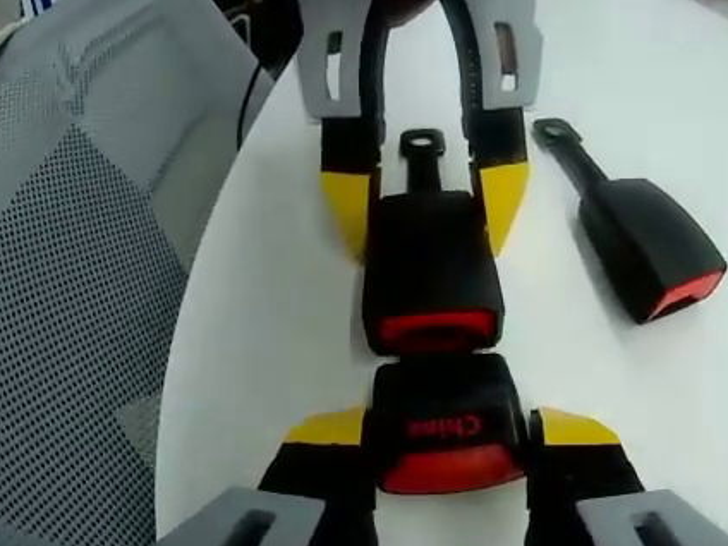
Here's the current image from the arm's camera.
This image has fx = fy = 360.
What's the 3D distance the surface at [133, 366] to the surface at [663, 179]? -> 48.8 centimetres.
depth of the surface at [225, 351] -> 16.2 centimetres.
Tell me how far it is between the surface at [411, 323] and the surface at [593, 189]. -> 11.9 centimetres.
Range to the surface at [663, 179]? -> 18.2 centimetres.
How far is the surface at [330, 431] from where the picture was taken? -> 9.4 centimetres.
Which of these is closer to the viewer: the surface at [423, 321] or the surface at [133, 366]? -> The surface at [423, 321].
Of the two, the surface at [593, 189] and the surface at [411, 323], which one is farther back? -> The surface at [593, 189].
